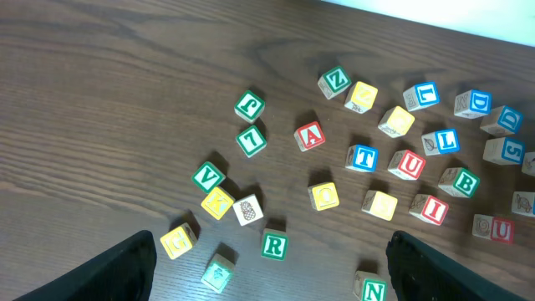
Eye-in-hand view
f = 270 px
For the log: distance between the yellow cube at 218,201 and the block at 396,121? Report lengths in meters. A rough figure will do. 0.26 m
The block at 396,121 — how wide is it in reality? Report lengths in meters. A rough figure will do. 0.04 m
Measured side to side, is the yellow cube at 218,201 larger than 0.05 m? no
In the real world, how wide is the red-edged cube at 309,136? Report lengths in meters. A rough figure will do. 0.03 m
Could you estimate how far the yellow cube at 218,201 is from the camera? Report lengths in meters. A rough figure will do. 0.34 m
